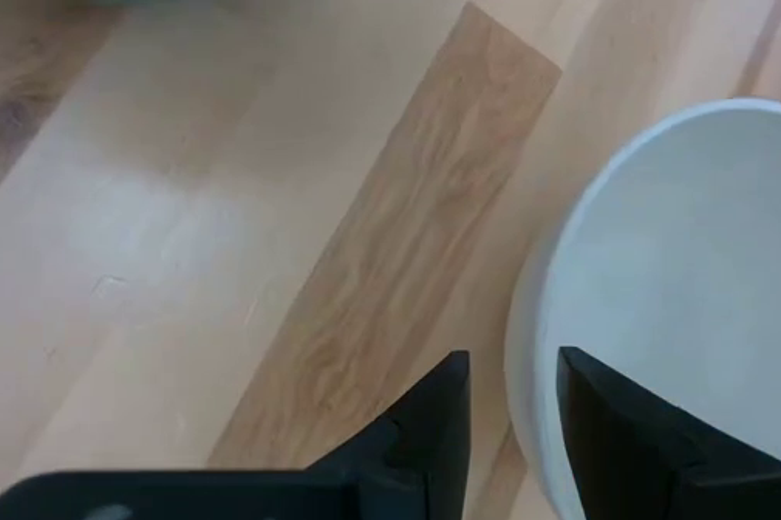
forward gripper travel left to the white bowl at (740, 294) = 84 mm
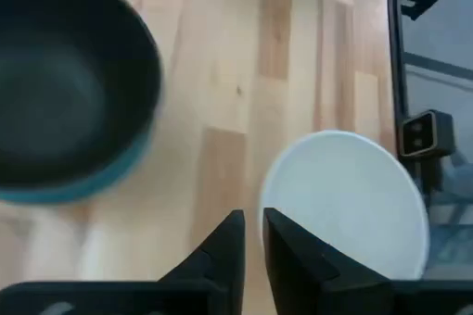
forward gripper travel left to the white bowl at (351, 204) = 177 mm
